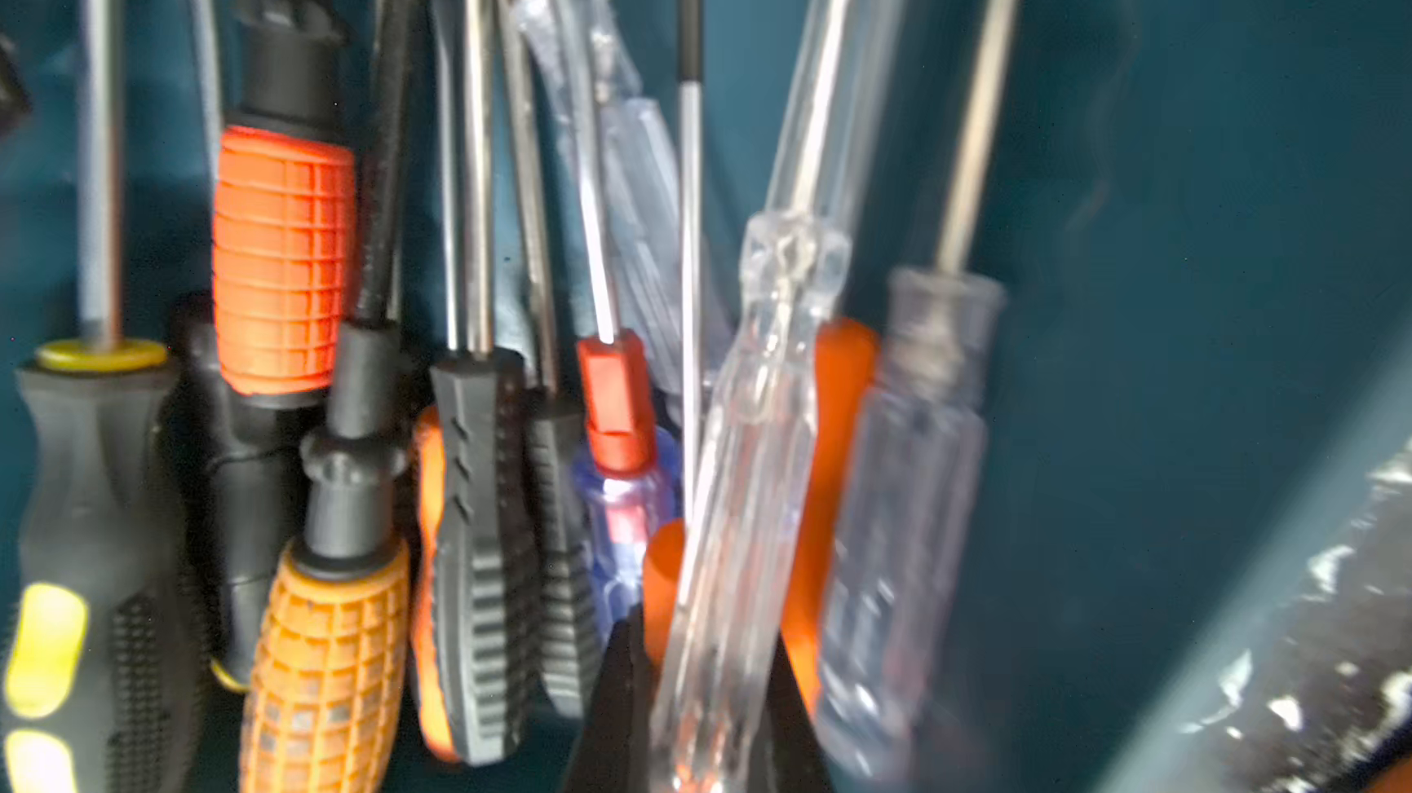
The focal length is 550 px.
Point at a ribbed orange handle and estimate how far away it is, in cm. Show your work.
Position in the image: (286, 180)
Edges: (276, 395), (288, 137)
Size in pixels = sqrt((288 - 276)^2 + (395 - 137)^2) = 258 px
Real size ≈ 4.0 cm
Distance from the camera = focal length * real size / size in pixels = 550 * 4.0 / 258 = 8.5 cm
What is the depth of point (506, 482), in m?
0.100
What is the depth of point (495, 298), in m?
0.103
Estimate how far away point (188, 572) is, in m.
0.103
